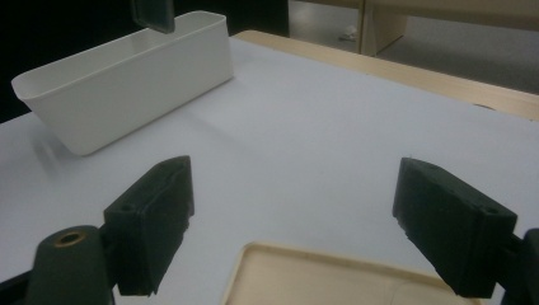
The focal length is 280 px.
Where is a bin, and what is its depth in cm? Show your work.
Position in the image: (127, 81)
Opposite edges: (40, 119), (229, 50)
Apparent span = √((229 - 40)² + (119 - 50)²) = 201 px
Actual span ≈ 25.9 cm
Depth = focal length · actual span / apparent span = 280 · 25.9 / 201 = 36.1 cm
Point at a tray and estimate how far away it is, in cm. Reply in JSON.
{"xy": [318, 280], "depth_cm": 20.6}
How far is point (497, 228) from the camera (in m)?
0.062
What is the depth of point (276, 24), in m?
1.511
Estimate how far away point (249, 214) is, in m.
0.259
